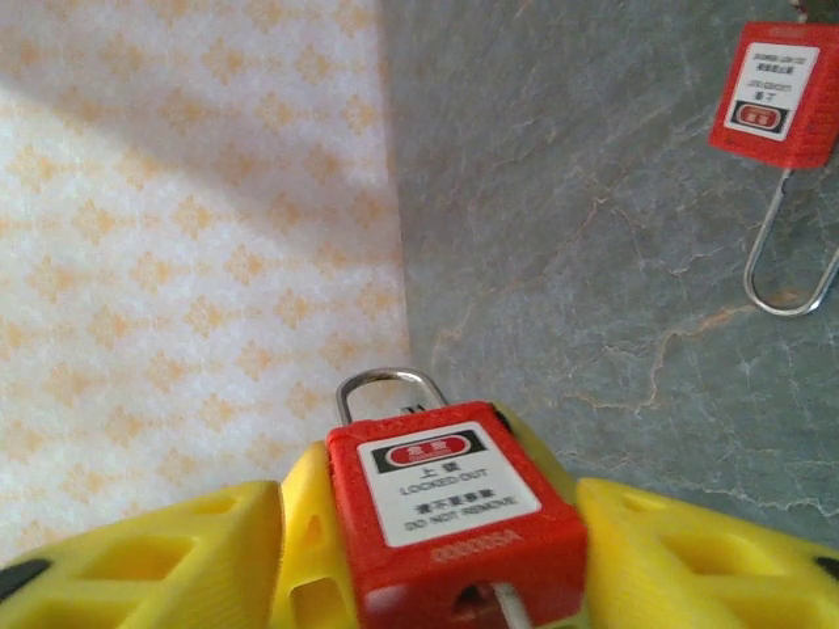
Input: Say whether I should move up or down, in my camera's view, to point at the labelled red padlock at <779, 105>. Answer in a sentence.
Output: Shift up.
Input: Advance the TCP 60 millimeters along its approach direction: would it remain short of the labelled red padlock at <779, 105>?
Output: yes
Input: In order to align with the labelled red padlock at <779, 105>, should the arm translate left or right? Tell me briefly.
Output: My answer: right.
